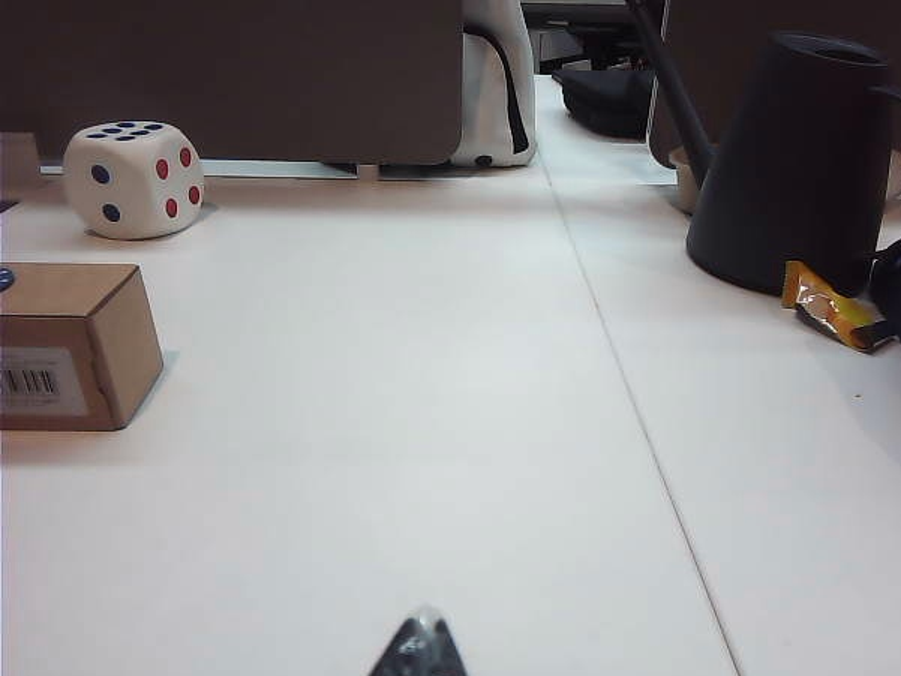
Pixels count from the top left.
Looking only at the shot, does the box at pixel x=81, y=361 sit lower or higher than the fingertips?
Higher.

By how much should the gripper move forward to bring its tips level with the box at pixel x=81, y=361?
8.6 inches.

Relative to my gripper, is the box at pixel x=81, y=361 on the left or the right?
Left.

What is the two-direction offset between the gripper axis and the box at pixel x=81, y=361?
Left 7.7 inches / down 3.8 inches.

